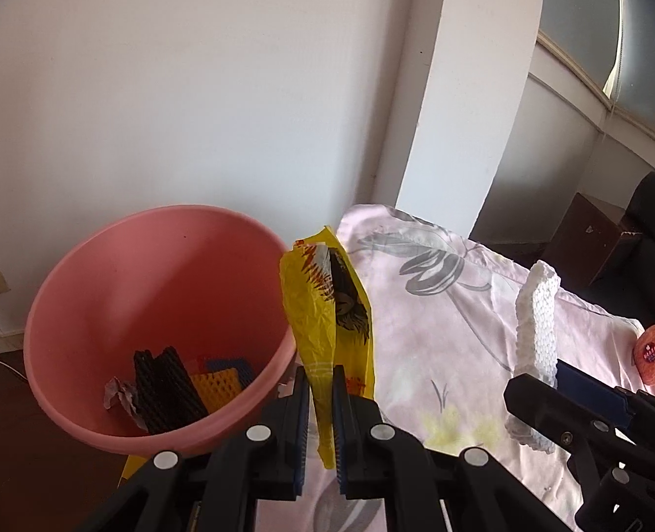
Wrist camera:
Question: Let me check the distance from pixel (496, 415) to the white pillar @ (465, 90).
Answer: roughly 561 millimeters

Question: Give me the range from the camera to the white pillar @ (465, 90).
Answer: roughly 474 millimeters

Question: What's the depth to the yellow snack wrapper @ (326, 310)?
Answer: roughly 113 millimeters

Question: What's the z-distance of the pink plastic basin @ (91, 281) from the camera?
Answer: roughly 223 millimeters

